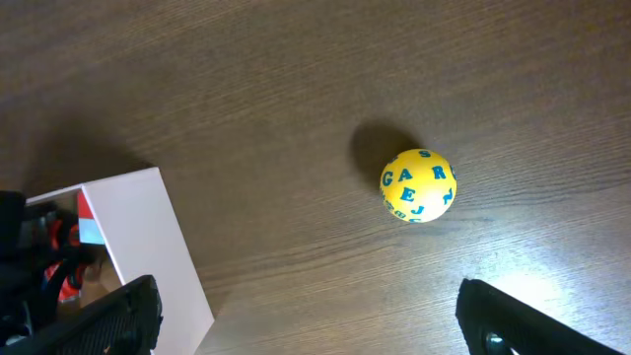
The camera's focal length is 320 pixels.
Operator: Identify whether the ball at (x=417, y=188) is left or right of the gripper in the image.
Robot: right
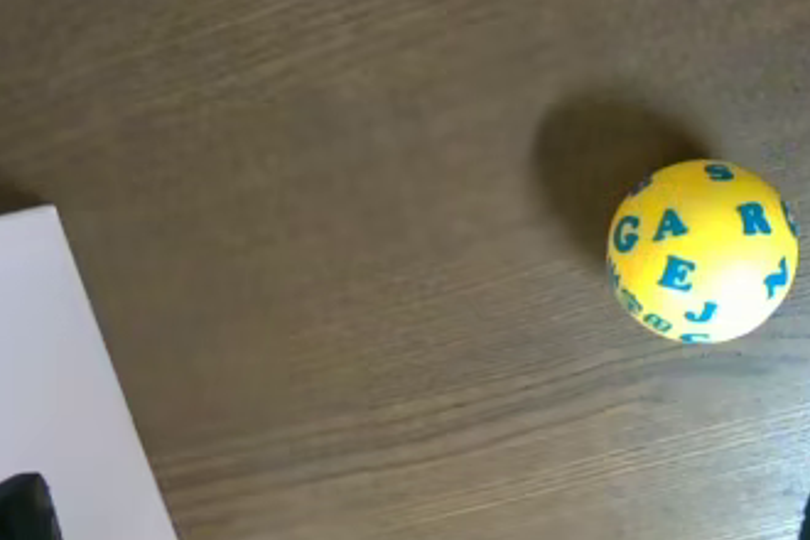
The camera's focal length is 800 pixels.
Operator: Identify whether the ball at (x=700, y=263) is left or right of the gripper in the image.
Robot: right
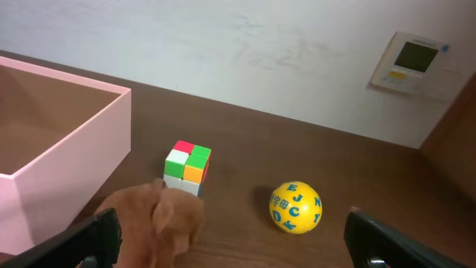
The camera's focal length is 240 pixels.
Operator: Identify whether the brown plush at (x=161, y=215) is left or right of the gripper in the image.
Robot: left
